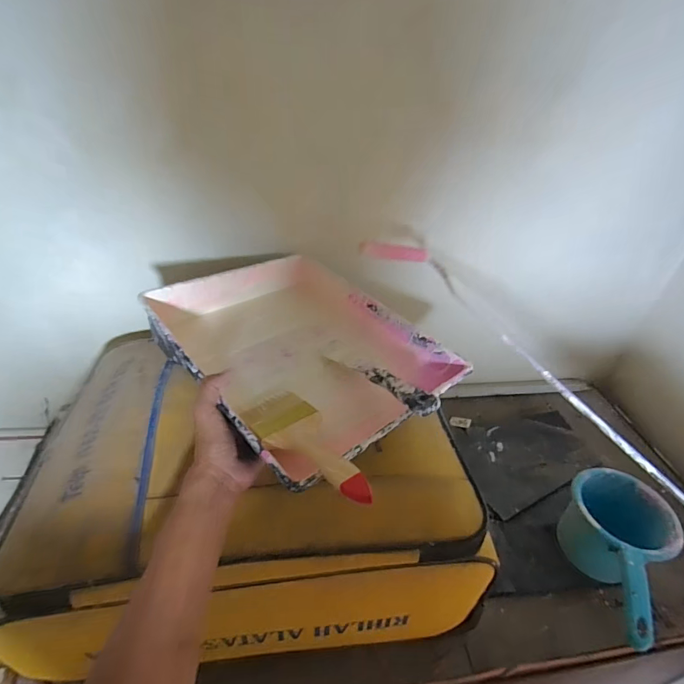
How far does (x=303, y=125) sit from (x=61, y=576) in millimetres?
721

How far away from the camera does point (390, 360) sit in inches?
21.27

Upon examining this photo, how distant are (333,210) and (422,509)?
54.1 cm

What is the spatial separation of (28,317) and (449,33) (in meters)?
0.87

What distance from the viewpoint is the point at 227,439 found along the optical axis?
39.1 centimetres

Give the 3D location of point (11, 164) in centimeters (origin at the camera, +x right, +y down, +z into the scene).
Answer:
(-48.1, -25.9, 59.0)

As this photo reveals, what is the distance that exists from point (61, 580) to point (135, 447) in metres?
0.14

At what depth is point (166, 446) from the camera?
0.48m

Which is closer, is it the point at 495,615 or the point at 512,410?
the point at 495,615

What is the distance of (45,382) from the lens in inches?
32.98

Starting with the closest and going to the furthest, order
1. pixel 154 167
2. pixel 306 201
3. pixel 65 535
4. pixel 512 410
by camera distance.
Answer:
pixel 65 535 < pixel 154 167 < pixel 306 201 < pixel 512 410

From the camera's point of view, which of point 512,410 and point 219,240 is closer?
point 219,240

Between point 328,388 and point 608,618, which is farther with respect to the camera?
point 608,618

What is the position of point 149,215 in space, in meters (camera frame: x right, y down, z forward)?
(-0.334, -0.220, 0.706)

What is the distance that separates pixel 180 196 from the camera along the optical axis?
708 millimetres

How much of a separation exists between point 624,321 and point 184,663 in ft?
3.29

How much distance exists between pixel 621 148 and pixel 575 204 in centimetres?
11.0

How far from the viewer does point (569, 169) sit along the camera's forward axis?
0.75m

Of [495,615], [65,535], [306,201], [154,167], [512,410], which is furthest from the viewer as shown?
[512,410]

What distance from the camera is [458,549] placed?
0.44m

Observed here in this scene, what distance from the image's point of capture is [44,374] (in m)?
0.83

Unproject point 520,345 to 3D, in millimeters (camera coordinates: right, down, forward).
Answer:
(417, 8, 953)

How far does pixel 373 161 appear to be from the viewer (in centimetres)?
73.1
